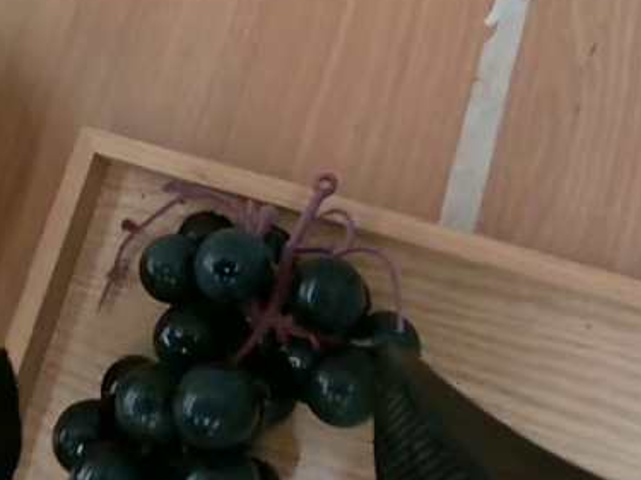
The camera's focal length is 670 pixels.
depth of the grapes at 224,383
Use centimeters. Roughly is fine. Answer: That's 16 cm.
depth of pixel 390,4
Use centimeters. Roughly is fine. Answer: That's 24 cm.
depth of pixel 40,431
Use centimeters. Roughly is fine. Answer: That's 22 cm.
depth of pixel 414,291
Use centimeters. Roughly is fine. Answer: That's 22 cm.
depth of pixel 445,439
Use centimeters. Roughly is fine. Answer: That's 9 cm.
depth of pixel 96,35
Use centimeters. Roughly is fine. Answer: That's 25 cm.
